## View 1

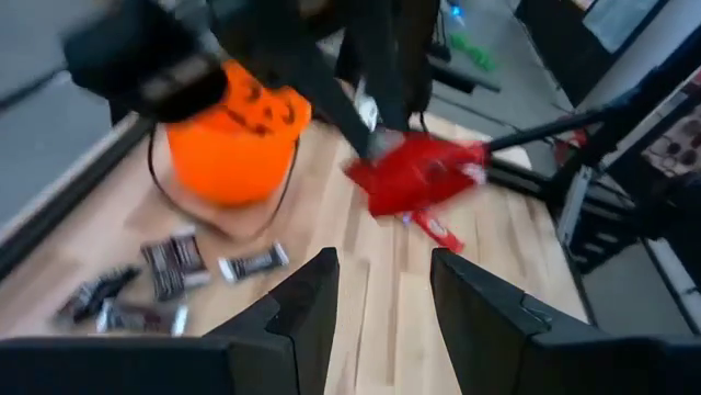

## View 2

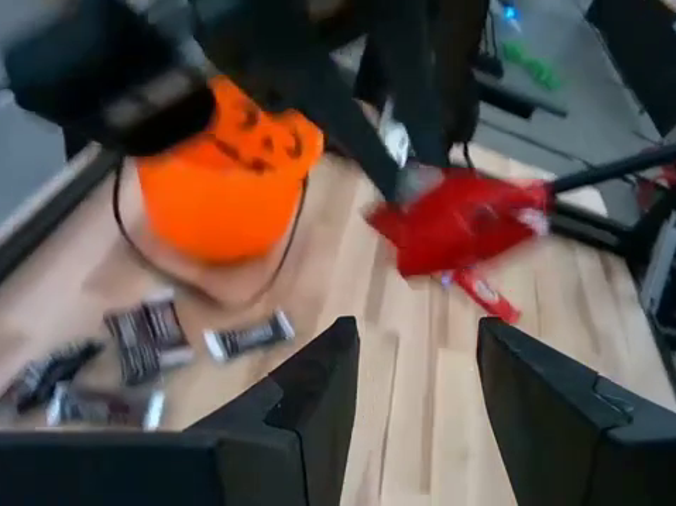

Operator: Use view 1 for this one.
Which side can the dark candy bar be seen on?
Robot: left
